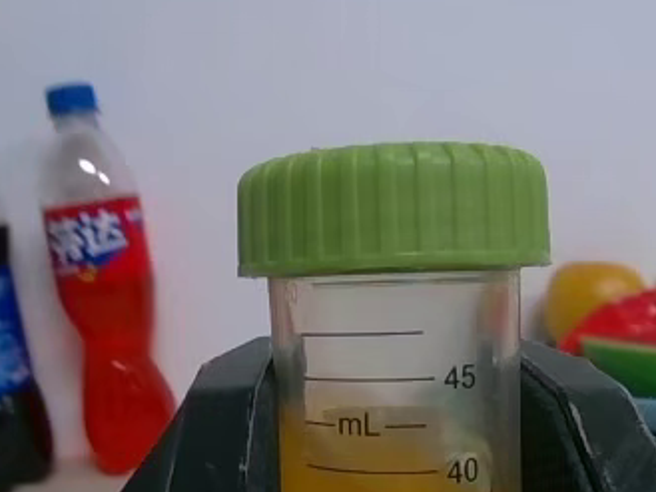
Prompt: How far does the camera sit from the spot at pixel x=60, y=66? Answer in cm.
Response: 52.3 centimetres

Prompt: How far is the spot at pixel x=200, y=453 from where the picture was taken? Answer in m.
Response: 0.077 metres

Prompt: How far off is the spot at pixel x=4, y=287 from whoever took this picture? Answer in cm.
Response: 50.3 centimetres

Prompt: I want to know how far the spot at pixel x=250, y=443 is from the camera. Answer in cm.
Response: 7.8 centimetres

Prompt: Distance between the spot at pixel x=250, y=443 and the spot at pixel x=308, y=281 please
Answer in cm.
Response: 1.9 centimetres

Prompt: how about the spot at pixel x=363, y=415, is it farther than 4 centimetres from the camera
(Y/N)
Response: Y

